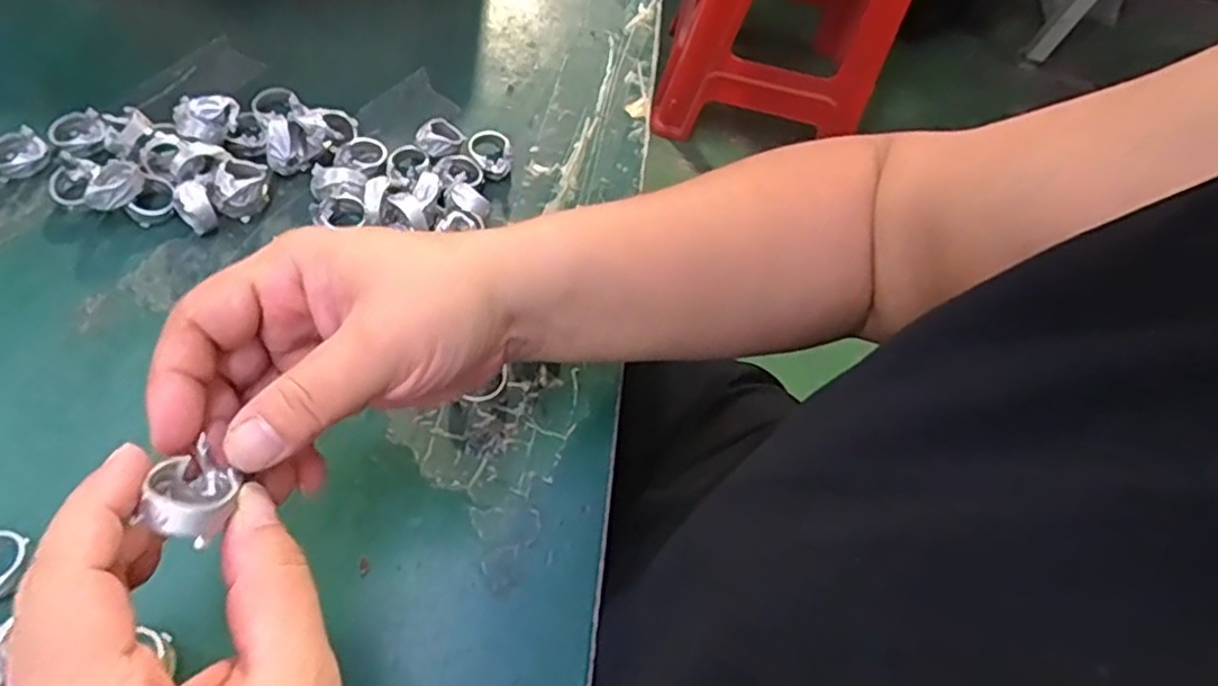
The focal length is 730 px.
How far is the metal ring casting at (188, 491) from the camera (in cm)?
20.2
